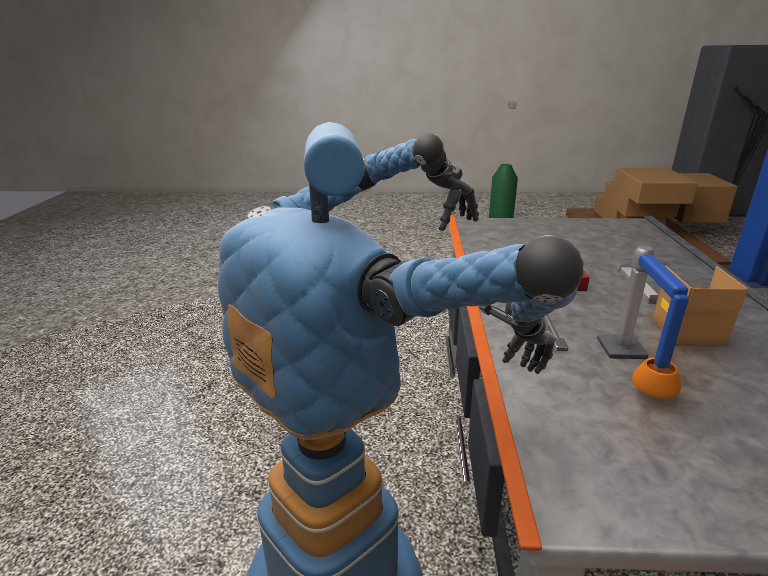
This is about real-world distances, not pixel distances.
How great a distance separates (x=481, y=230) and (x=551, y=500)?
1.583 m

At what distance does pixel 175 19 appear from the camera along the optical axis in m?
5.428

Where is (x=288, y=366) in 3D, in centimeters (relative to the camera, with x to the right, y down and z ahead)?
(-18.8, 15.4, 98.4)

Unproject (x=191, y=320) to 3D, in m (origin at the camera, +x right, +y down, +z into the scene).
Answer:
(-1.296, 0.219, 3.365)

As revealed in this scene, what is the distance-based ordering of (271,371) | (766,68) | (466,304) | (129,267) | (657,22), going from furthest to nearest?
(657,22) > (766,68) > (129,267) > (271,371) > (466,304)

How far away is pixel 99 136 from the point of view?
237.18 inches

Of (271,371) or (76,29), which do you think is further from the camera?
(76,29)

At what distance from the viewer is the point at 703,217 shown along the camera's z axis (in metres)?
4.480

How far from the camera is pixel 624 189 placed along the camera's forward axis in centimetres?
437.5

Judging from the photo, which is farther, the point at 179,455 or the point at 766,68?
the point at 766,68

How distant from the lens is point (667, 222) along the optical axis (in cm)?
480.5

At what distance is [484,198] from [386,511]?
193.06 inches

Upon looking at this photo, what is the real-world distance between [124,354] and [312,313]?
255.5 centimetres

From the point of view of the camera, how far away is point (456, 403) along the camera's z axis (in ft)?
8.427

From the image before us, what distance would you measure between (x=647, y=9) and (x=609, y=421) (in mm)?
5581

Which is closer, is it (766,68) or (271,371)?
(271,371)

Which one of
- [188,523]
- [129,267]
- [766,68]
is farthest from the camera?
[766,68]

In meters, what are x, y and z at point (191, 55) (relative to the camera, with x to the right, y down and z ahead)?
(-2.149, -2.596, 5.581)

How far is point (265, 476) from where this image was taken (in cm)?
215.0

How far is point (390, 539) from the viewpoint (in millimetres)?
1414

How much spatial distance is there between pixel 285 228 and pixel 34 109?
6.577m

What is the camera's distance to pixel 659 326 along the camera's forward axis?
5.196ft

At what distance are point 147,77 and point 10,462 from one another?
15.802 feet
